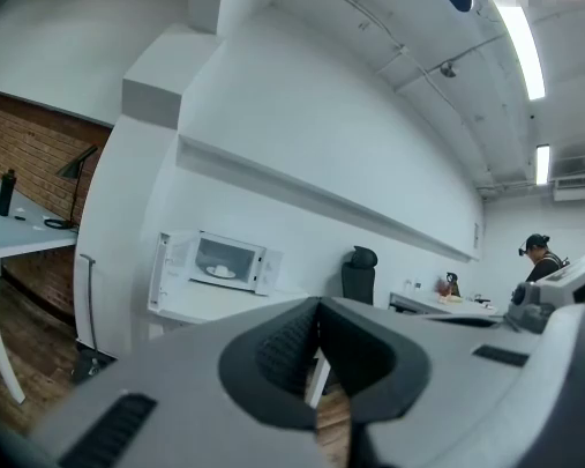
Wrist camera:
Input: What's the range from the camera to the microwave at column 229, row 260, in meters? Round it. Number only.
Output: 0.92
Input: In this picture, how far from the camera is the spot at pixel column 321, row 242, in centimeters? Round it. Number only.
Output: 137
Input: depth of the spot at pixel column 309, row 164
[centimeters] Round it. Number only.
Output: 113
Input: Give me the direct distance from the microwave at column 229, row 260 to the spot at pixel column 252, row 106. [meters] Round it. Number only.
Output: 0.95
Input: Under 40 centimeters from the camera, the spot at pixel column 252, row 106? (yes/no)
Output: no
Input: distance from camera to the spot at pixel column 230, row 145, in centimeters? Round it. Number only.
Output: 94
